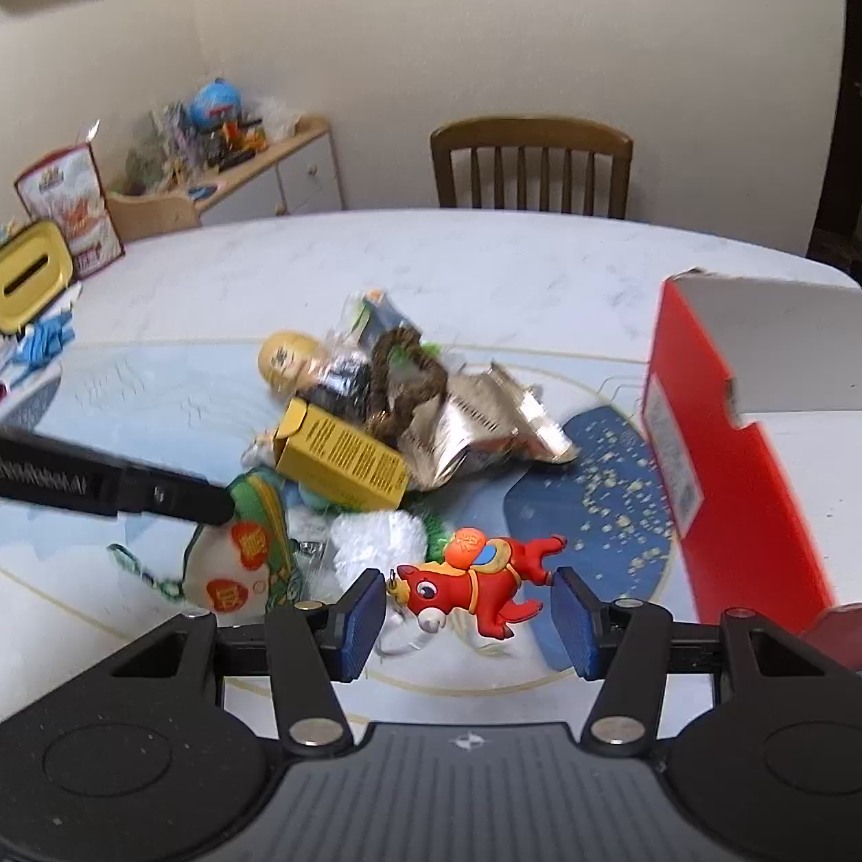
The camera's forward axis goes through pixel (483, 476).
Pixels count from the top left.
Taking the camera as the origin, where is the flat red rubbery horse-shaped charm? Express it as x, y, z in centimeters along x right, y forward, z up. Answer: (0.1, 13.9, -3.5)
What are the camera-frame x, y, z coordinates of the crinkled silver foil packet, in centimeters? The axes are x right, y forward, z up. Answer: (1.1, 30.3, 2.3)
